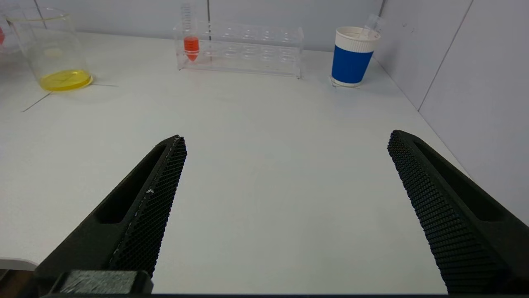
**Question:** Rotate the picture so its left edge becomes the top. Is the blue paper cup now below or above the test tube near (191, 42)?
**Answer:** below

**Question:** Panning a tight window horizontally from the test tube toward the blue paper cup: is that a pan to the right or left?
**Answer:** right

